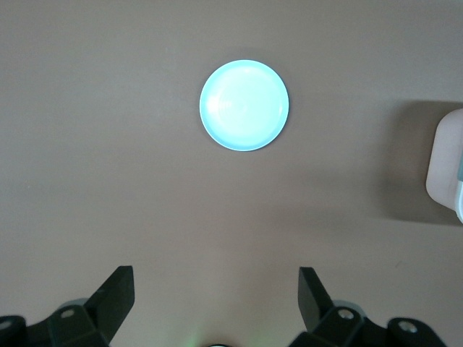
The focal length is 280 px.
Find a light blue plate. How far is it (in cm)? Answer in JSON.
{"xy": [243, 100], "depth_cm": 59.2}
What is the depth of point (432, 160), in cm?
57.0
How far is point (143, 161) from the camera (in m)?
0.635
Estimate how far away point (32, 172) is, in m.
0.658
